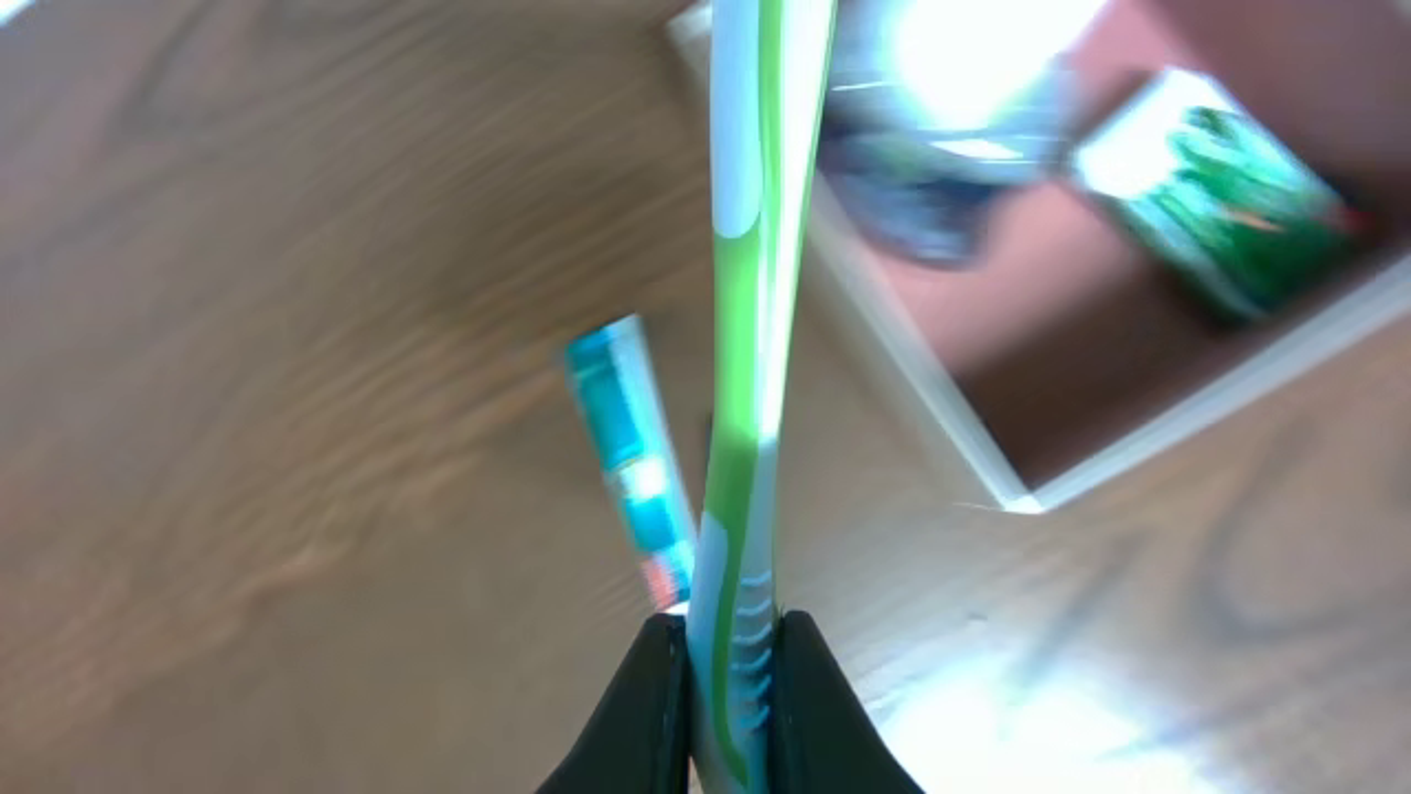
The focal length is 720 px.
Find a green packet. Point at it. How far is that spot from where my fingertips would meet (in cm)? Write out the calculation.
Where the fingertips would meet: at (703, 651), depth ≈ 9.5 cm
Green packet: at (1193, 173), depth ≈ 27.0 cm
Forward = object depth - fingertip depth = 27.0 - 9.5 = 17.5 cm
Right of the fingertips ≈ 18.5 cm
Down from the fingertips ≈ -11.9 cm
Distance = √(forward² + right² + down²) = √(17.5² + 18.5² + (-11.9)²) = 28.1 cm
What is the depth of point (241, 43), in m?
0.360
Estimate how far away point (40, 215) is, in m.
0.362
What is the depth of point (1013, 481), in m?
0.292
